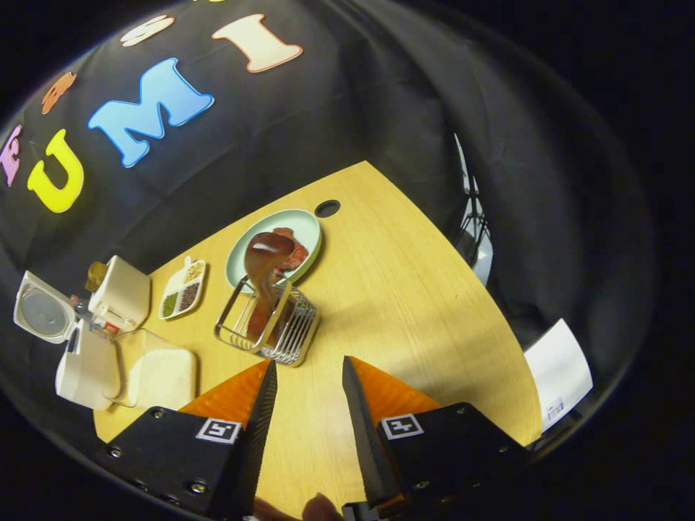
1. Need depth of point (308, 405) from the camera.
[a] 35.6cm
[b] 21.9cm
b
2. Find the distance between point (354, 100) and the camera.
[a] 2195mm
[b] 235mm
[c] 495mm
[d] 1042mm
c
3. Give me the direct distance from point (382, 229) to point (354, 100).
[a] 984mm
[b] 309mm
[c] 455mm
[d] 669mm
c
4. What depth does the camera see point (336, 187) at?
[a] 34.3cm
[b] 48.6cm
b
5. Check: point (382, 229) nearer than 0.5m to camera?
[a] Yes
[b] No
a
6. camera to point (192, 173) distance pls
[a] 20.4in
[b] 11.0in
a
